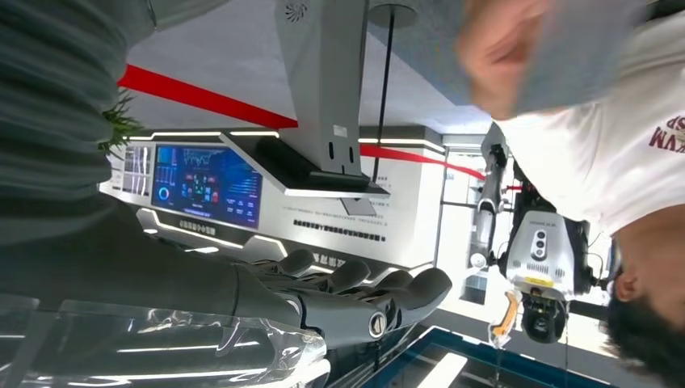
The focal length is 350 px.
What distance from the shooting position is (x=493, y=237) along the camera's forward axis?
6.028ft

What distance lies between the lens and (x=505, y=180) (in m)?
1.949

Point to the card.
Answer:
(577,48)
